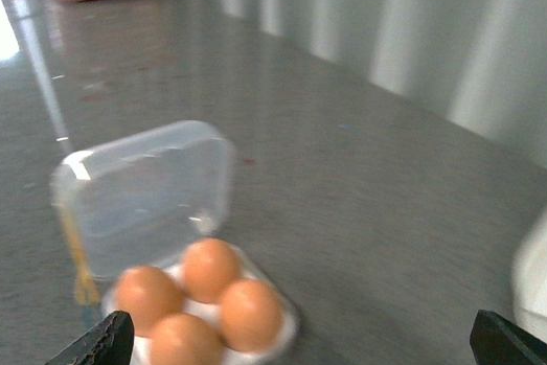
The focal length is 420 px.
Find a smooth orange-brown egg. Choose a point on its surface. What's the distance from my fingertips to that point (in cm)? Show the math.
Where the fingertips would meet: pixel (294, 323), depth ≈ 10.0 cm
Smooth orange-brown egg: pixel (210, 264), depth ≈ 26.7 cm
Forward = object depth - fingertip depth = 26.7 - 10.0 = 16.7 cm
Right of the fingertips ≈ -4.0 cm
Down from the fingertips ≈ -0.1 cm
Distance = sqrt(forward^2 + right^2 + down^2) = sqrt(16.7^2 + (-4.0)^2 + (-0.1)^2) = 17.2 cm
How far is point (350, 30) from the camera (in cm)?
64.0
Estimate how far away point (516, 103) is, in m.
0.480
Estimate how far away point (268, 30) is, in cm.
80.0
